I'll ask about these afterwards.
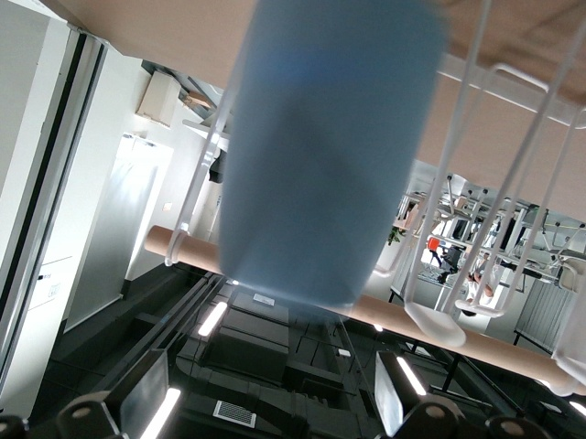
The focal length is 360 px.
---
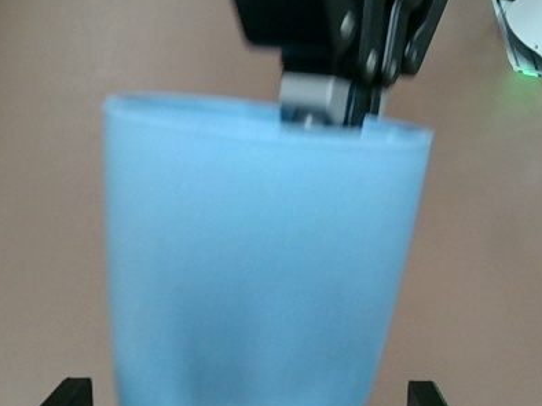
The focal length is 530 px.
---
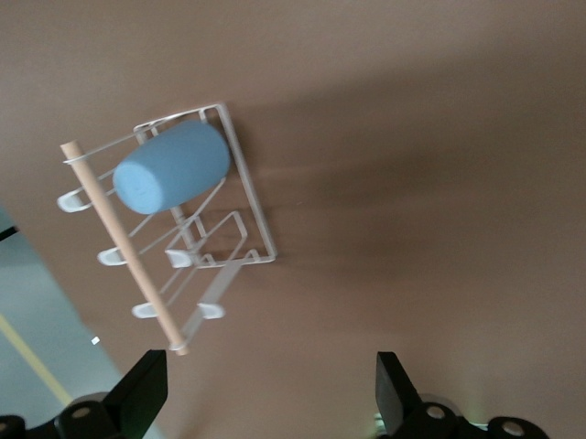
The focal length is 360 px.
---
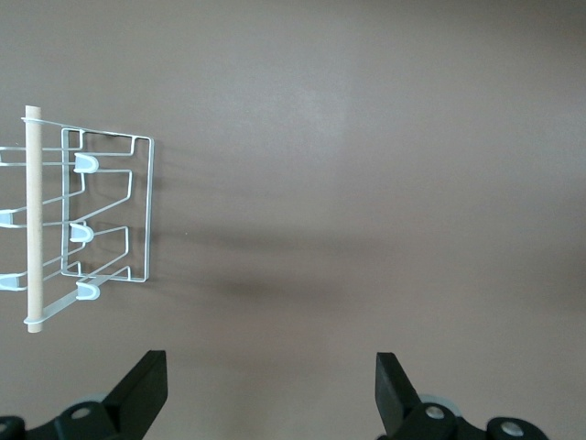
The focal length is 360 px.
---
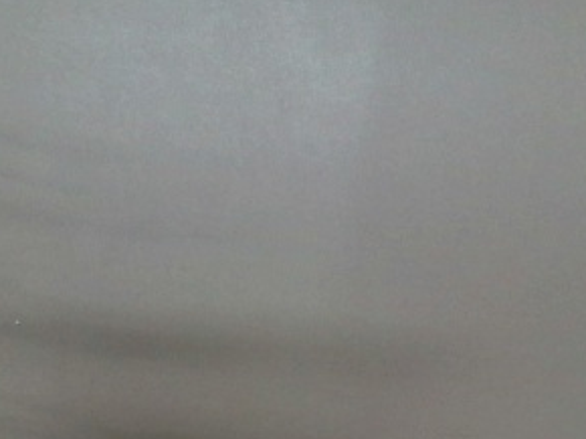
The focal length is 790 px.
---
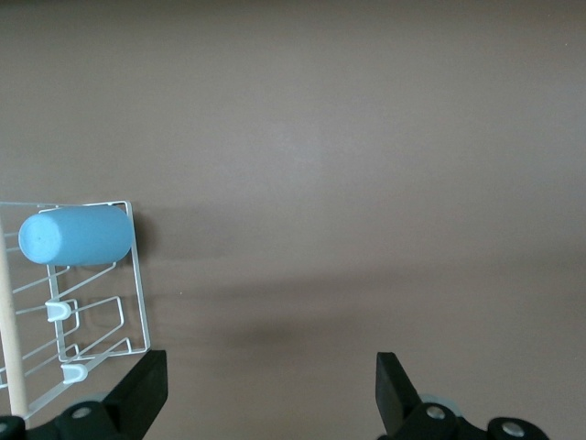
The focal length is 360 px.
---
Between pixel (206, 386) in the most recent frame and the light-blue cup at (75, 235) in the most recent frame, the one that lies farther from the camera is pixel (206, 386) in the most recent frame.
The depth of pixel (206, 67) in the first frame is 46.3 cm.
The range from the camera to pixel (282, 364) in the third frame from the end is 60.8 cm.
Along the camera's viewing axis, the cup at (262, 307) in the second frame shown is 18.8 cm out.
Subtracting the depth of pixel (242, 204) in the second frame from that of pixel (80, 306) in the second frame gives 37.2 cm.
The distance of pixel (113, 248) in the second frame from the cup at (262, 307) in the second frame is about 6.1 cm.
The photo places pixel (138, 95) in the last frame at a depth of 51.9 cm.
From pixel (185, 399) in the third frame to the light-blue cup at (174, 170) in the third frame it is 65.1 cm.
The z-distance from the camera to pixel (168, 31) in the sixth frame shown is 51.5 cm.
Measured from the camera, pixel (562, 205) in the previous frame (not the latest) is 56.7 cm away.
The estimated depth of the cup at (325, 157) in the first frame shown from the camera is 13.0 cm.
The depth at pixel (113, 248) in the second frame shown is 20.2 cm.
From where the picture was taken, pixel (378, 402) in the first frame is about 14.5 cm away.
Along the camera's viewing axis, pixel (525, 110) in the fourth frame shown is 54.8 cm out.
